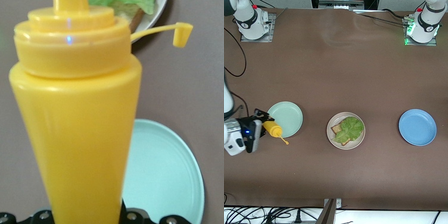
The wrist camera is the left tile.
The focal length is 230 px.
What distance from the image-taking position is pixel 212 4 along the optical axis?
354 millimetres

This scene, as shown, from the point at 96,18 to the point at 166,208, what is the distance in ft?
0.967

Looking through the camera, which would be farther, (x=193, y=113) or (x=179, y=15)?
(x=179, y=15)

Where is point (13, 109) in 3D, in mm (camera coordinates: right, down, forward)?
(-243, -5, 569)

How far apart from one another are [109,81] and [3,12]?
785 mm

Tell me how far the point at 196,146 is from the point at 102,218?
9.44 inches

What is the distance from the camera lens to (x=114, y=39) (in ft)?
0.265

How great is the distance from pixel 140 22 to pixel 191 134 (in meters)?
0.215

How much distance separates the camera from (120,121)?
0.300 ft

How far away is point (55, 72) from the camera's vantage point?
8.0cm

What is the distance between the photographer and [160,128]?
1.075 ft

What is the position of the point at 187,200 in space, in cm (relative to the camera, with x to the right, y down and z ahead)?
(9.8, 11.6, 29.7)

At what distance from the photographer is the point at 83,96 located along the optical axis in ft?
0.266

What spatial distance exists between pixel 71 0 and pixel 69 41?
0.014 meters

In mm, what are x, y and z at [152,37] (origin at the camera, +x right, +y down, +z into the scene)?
(70, -129, 398)

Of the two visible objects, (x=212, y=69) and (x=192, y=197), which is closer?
(x=192, y=197)

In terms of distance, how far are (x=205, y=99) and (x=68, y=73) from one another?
285mm

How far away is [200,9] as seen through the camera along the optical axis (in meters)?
0.363

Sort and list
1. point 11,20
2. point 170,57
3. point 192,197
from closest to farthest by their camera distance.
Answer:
point 192,197, point 170,57, point 11,20

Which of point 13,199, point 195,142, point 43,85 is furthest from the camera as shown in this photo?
point 13,199

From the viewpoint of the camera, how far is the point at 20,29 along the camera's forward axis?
0.081 meters

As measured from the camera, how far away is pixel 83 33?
0.078m

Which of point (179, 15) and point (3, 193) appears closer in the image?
point (179, 15)
